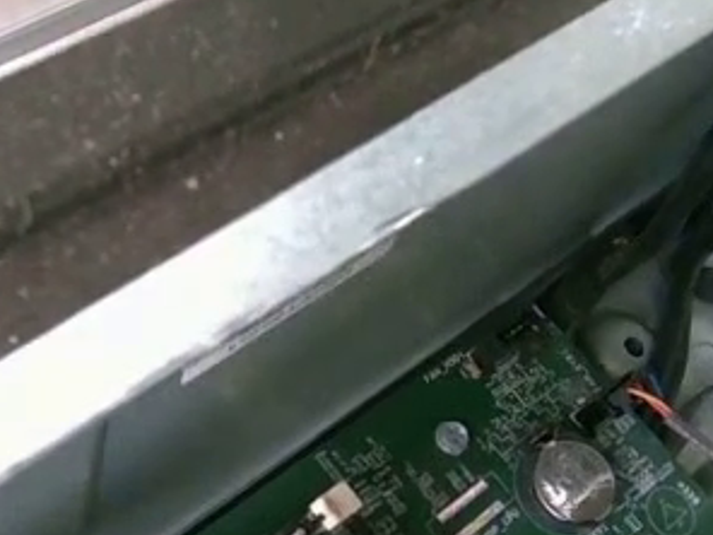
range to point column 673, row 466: 235 mm
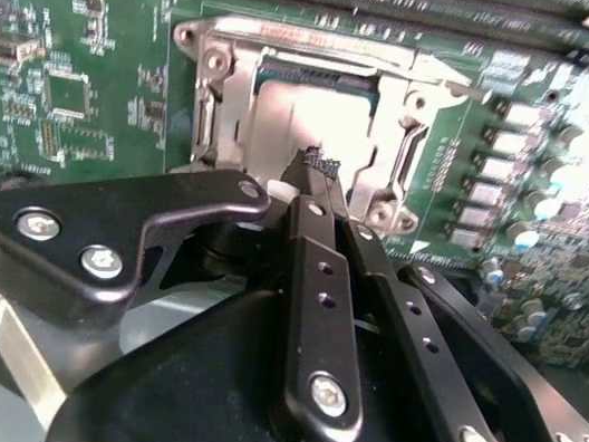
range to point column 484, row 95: 152 mm
